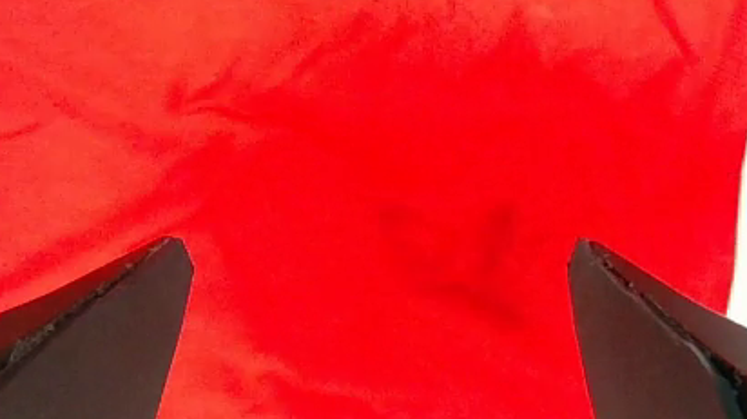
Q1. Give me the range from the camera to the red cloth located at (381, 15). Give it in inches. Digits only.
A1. 10.1

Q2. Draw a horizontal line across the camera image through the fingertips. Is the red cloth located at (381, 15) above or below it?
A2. above

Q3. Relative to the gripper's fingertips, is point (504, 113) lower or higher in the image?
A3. higher

